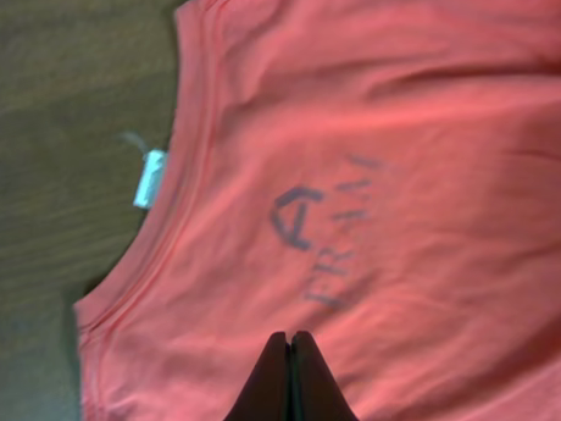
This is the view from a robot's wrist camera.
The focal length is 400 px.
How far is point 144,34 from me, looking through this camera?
222 millimeters
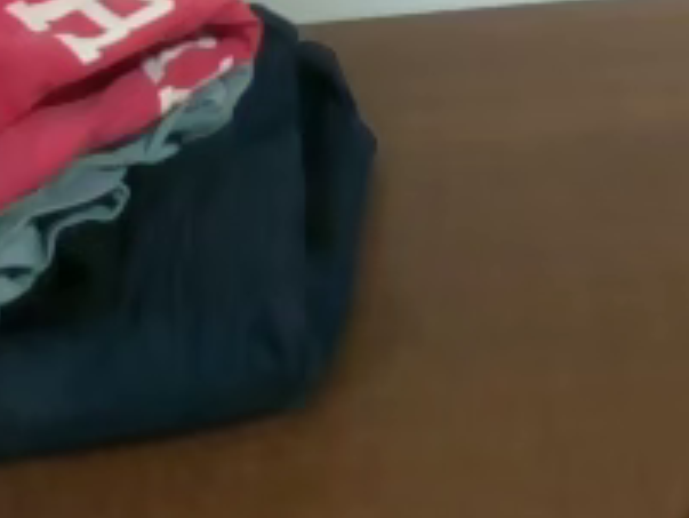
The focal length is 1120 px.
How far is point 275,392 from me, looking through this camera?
351 millimeters
